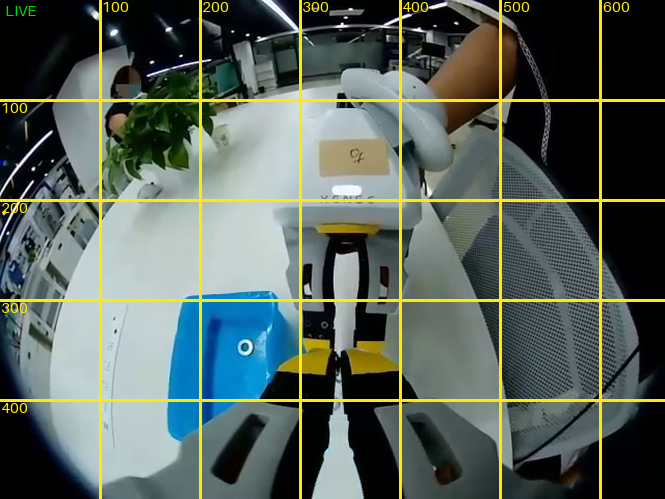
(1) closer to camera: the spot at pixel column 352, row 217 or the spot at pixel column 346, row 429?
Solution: The nearer one is the spot at pixel column 352, row 217.
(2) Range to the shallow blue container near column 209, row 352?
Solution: It's 21.1 cm away.
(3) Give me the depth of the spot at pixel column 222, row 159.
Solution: 56.0 cm from the camera.
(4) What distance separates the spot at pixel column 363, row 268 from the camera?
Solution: The spot at pixel column 363, row 268 sits about 15.0 cm away.
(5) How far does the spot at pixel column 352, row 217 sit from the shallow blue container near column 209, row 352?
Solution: About 24.7 cm.
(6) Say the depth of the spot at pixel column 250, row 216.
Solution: I'd estimate 36.3 cm.
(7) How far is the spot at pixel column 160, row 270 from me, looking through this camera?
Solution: Approximately 30.5 cm.
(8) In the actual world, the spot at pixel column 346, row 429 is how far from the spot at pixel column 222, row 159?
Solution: It comes to 69.7 cm.
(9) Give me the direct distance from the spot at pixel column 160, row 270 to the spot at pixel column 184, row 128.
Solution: Roughly 36.1 cm.
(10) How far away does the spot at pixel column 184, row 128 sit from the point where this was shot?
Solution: Maybe 39.0 cm.
